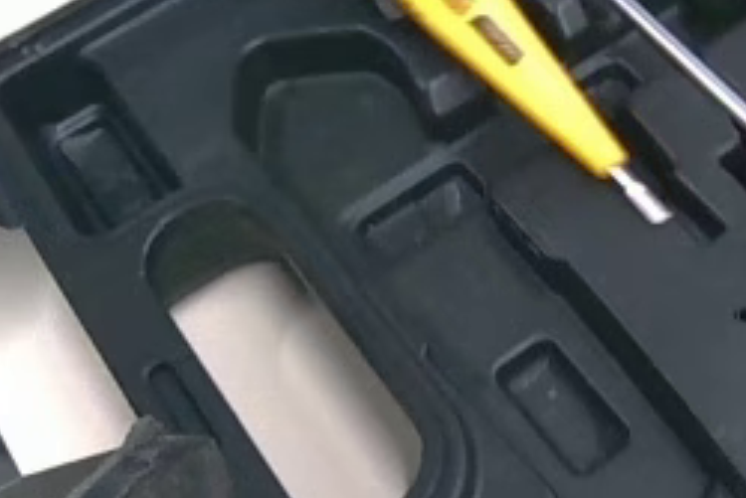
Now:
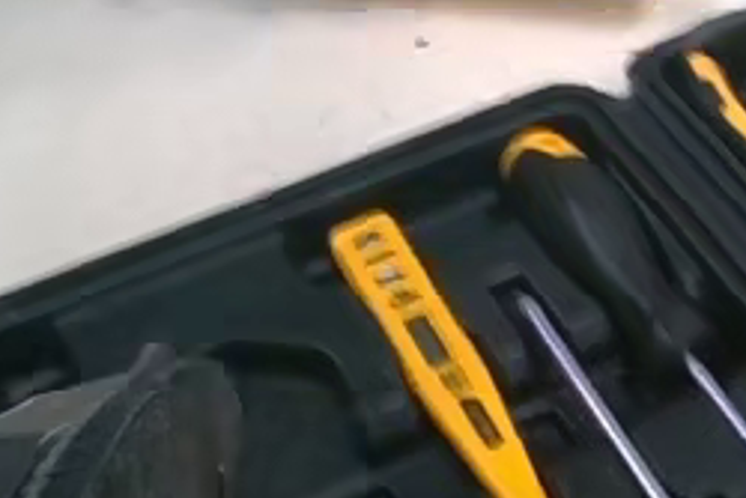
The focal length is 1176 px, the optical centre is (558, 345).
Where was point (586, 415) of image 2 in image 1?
[655, 51]
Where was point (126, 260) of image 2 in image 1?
out of view
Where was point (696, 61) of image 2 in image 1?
out of view
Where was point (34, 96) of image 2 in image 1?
out of view
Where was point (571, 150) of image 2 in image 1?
out of view
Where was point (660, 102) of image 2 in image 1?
out of view
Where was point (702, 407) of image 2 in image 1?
out of view
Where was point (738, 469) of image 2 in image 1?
out of view
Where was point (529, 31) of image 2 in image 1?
out of view
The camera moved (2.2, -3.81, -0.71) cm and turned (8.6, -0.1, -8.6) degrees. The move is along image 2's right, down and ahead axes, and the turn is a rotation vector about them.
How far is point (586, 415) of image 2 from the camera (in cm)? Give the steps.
Match in image 1: (655, 51)
Lens distortion: small
With the camera's turn undone = (655, 51) rotated by (-8.6, 0.1, 8.6) degrees = (683, 250)
Disparity in y = 250 - 415 = -165 px
Pixels from centre = 250 - 345 = -95 px
Depth = (focal length · move down - pixels from centre · move ahead) / disparity = (1176 · (-3.81) - (-95) · (-0.71)) / (-165) = (-4480.56 - 67.45) / (-165) = -4548.01 / (-165) = 27.6 cm
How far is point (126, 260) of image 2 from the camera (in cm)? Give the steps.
Match in image 1: out of view, so can't triangulate
Estimated depth ≈ 29.9 cm
